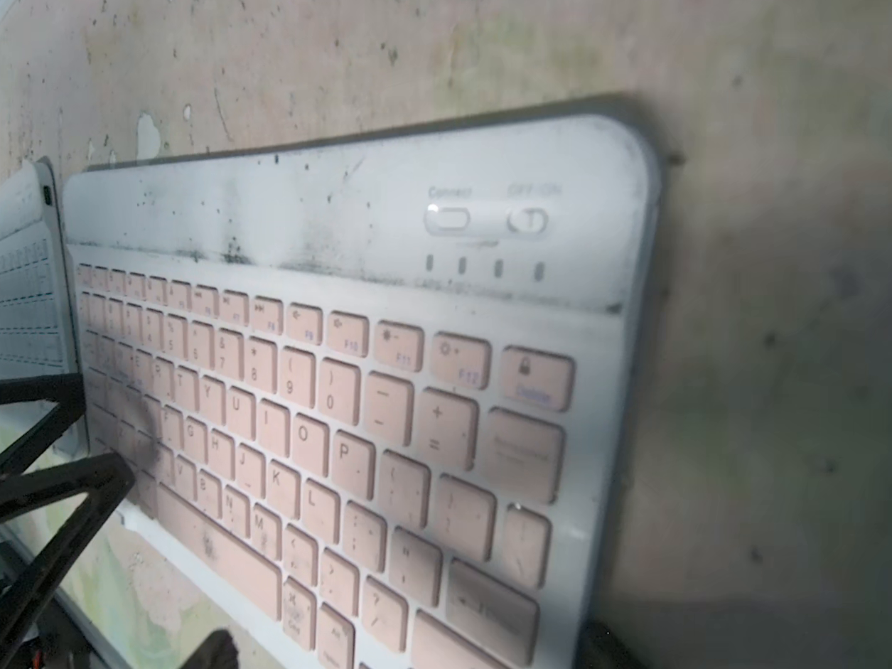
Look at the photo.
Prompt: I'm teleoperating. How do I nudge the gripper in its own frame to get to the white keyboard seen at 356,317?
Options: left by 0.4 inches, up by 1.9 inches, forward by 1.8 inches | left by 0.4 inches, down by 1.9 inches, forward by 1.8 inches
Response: left by 0.4 inches, up by 1.9 inches, forward by 1.8 inches

